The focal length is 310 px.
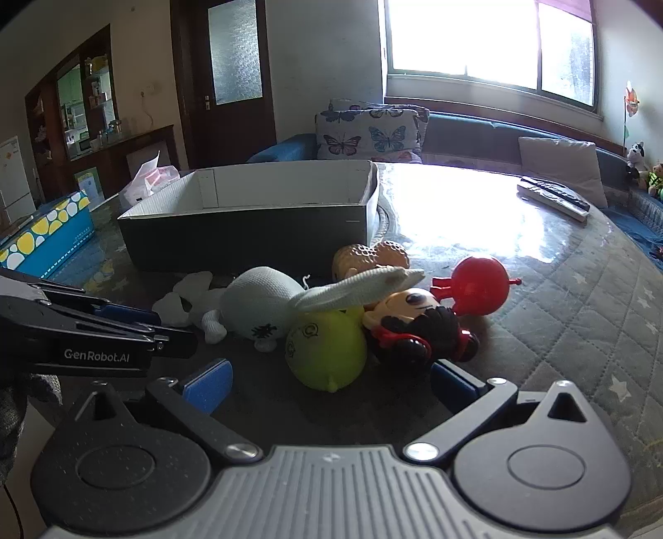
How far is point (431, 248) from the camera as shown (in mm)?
326

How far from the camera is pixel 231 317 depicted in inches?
7.88

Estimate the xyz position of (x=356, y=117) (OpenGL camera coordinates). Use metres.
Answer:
(0.145, 0.981, -1.544)

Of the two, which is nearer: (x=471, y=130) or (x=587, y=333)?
(x=587, y=333)

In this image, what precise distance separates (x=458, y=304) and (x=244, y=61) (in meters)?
2.724

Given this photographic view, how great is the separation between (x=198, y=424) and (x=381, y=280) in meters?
0.098

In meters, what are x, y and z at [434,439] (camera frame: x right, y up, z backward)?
(0.024, -0.034, -0.062)

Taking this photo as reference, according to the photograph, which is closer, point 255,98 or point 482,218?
point 482,218

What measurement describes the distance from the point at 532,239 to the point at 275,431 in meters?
0.380

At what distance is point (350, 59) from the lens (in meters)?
1.611

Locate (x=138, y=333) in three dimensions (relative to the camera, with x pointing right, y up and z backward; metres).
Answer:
(-0.107, -0.024, -0.146)

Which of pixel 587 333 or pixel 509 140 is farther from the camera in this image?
pixel 509 140

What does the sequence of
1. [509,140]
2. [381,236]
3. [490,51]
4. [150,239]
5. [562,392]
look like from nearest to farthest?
1. [562,392]
2. [150,239]
3. [381,236]
4. [509,140]
5. [490,51]

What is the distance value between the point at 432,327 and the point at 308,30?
2229 mm

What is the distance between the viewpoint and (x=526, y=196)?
485 mm

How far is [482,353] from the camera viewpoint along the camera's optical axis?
0.663 ft

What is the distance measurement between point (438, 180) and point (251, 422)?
533 mm

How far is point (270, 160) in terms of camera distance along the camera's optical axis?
4.427 ft

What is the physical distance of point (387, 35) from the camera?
1.928 metres

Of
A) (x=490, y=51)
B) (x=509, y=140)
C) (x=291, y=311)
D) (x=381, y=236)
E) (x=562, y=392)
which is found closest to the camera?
(x=562, y=392)

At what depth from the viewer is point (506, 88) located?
6.029 ft

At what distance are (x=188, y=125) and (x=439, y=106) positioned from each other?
1.995 m

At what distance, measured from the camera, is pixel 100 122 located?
220.4cm
